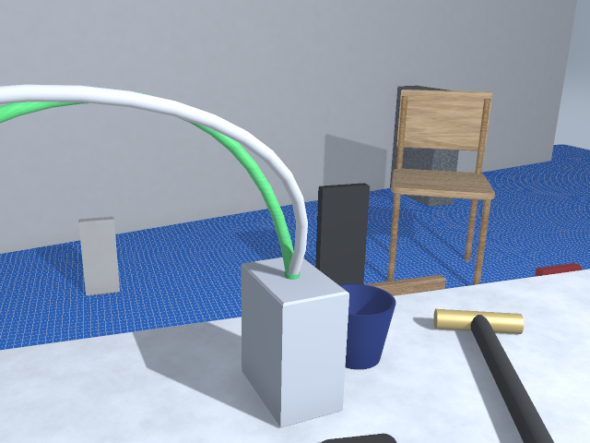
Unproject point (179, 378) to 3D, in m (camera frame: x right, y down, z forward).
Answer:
(-0.132, 0.179, 0.637)

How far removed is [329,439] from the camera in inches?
21.12

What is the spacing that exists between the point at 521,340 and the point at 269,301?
38.3 cm

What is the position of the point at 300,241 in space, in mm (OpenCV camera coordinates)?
(5, 19, 546)

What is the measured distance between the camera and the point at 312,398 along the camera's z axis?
56.7 centimetres

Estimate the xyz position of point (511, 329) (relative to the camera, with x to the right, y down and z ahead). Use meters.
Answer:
(0.283, 0.142, 0.751)

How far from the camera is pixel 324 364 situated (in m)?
0.561

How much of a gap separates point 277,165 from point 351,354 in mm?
284

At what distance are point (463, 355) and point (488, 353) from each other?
38 millimetres

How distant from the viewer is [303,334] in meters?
0.539

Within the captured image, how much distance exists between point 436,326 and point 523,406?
0.652 ft

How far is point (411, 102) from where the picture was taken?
2.768 meters

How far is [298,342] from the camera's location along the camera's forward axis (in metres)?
0.539

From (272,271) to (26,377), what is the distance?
0.310 m

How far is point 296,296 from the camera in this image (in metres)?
0.535

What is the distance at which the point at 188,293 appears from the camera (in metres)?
2.490

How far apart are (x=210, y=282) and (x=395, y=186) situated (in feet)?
3.111

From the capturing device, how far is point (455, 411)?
599 millimetres
